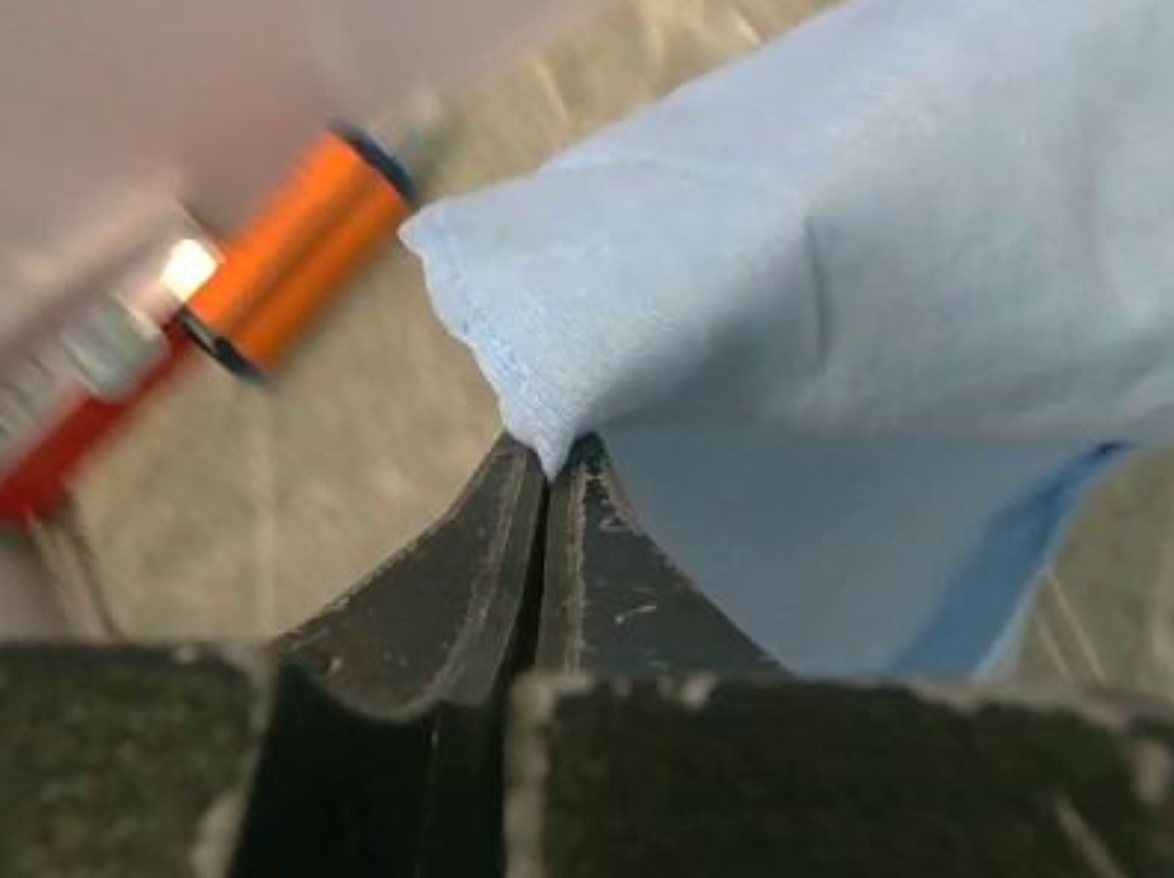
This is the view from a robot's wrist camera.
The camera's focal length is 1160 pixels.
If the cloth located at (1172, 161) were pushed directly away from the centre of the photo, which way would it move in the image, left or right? Right
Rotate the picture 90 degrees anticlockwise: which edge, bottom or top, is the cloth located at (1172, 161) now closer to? Top
